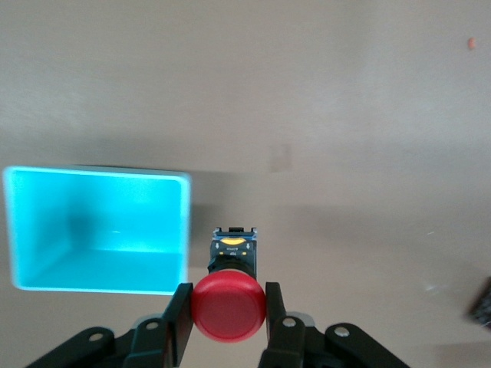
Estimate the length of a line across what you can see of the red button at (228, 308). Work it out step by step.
True size ~ 3.6 cm
Endpoints: (228, 270), (228, 342)
Size in pixels = 342 - 270 = 72 px
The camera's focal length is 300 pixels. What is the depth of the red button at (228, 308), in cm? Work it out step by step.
Distance from the camera = focal length * true size / size in pixels = 300 * 3.6 / 72 = 15.0 cm
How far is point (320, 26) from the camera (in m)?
0.29
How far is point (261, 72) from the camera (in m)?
0.30
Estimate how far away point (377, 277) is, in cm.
35.0
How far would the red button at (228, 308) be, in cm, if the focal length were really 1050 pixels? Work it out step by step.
Distance from the camera = focal length * true size / size in pixels = 1050 * 3.6 / 72 = 52.5 cm
